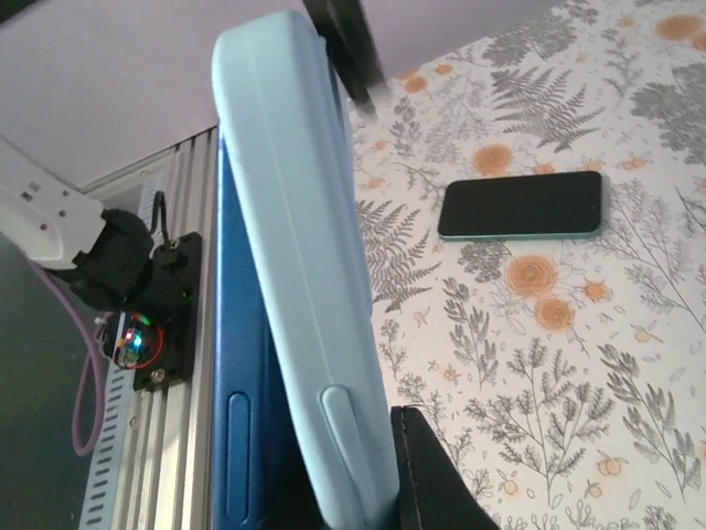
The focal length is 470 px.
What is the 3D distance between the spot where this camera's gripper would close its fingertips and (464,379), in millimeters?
306

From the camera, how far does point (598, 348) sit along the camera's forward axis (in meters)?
0.353

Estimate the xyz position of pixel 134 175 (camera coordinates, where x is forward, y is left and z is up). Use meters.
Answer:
(0.756, 0.345, 0.142)

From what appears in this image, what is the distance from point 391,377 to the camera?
16.12 inches

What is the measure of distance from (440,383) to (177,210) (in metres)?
0.453

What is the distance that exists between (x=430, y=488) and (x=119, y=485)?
1.636ft

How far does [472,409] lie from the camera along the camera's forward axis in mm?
368

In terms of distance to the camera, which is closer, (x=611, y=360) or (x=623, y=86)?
(x=611, y=360)

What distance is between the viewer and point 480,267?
1.407ft

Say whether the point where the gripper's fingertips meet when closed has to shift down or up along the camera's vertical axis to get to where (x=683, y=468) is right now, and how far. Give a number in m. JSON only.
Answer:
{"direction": "down", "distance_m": 0.096}

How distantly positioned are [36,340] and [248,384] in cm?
70.5

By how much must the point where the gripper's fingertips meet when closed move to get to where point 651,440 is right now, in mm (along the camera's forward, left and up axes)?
(215, -196, -83)

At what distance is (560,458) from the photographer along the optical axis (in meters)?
0.325

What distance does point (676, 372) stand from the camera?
323 millimetres

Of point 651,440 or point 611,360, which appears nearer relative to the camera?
point 651,440

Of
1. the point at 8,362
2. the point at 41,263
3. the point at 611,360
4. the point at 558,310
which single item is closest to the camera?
the point at 611,360

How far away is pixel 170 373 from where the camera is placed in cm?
49.5

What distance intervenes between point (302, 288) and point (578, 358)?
0.357 meters

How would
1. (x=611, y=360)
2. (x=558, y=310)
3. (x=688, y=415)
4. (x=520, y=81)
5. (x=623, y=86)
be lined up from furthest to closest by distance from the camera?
1. (x=520, y=81)
2. (x=623, y=86)
3. (x=558, y=310)
4. (x=611, y=360)
5. (x=688, y=415)

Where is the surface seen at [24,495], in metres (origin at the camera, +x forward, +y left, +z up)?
(0.503, 0.346, -0.242)

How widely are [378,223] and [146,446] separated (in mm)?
326

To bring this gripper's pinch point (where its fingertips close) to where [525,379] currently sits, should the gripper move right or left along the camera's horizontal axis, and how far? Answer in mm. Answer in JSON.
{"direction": "right", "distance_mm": 129}

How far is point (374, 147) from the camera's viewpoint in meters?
0.570

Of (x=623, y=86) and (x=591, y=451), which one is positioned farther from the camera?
(x=623, y=86)

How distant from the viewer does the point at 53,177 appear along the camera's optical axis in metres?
0.400

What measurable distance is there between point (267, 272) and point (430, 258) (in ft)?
1.352

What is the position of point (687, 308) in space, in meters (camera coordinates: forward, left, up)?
(0.341, -0.249, -0.032)
